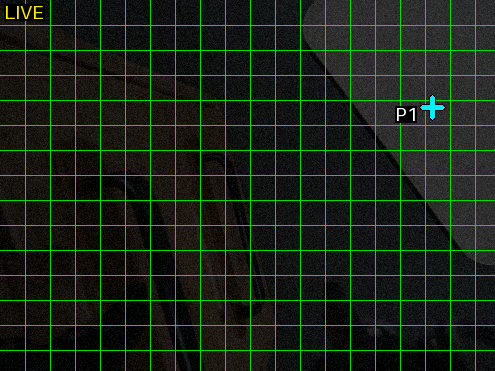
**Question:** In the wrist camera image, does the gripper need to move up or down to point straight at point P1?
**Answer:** up

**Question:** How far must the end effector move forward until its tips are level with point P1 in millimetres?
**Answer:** 209

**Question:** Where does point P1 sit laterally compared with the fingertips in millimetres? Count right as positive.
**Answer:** 221

